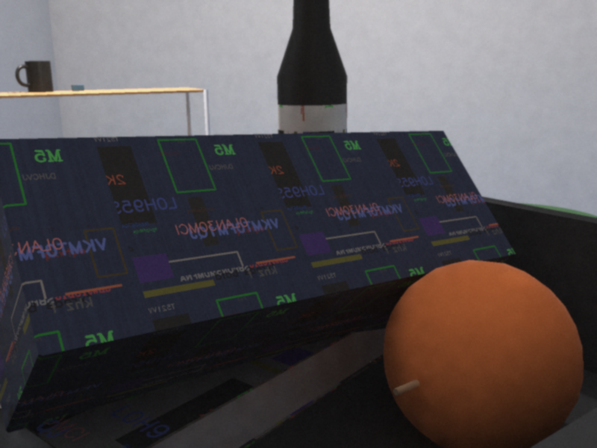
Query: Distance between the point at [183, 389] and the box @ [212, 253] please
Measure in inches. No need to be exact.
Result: 3
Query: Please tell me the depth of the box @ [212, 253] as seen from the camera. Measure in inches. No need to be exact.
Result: 8
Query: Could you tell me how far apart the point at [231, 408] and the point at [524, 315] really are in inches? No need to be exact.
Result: 4
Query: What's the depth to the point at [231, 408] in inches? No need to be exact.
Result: 9
